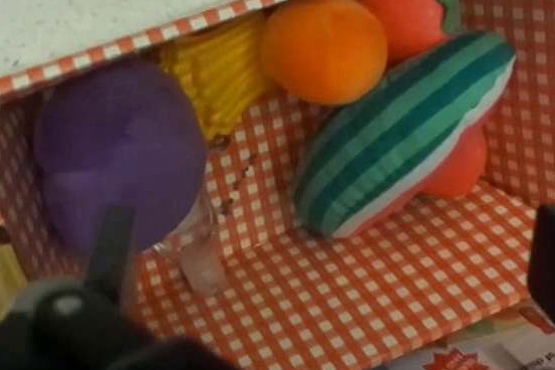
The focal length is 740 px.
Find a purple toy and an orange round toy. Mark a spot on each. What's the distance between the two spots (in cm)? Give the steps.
Purple toy: pixel (120, 148), depth: about 28.7 cm
Orange round toy: pixel (321, 37), depth: about 31.0 cm
Gap in the image plane: about 9.5 cm
Depth gap = 31.0 - 28.7 = 2.3 cm
Total distance = sqrt(gap in the image plane^2 + depth gap^2) = sqrt(9.5^2 + 2.3^2) = 9.8 cm
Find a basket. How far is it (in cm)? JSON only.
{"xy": [330, 304], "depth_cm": 35.8}
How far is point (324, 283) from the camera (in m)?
0.37
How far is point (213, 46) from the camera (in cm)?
33.4
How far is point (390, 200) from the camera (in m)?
0.34
